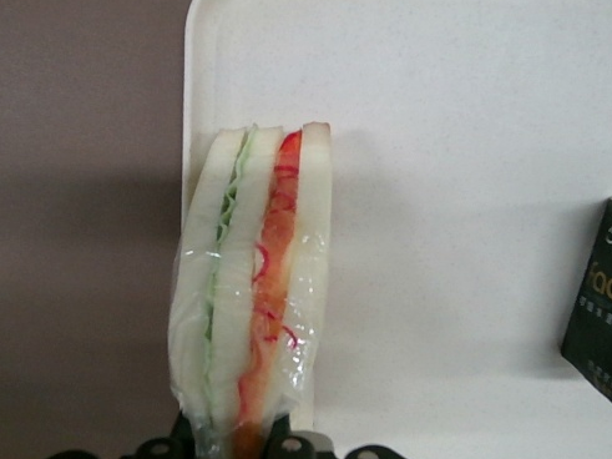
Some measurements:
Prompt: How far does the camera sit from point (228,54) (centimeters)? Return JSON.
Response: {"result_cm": 20.3}

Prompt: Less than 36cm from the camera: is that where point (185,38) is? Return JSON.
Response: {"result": true}

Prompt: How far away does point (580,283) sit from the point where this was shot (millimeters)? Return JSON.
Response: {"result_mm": 212}

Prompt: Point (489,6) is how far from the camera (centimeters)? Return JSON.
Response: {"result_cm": 19.4}

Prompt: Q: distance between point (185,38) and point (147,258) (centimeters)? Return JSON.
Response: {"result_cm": 9.9}

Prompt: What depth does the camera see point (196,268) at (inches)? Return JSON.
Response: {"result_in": 5.7}

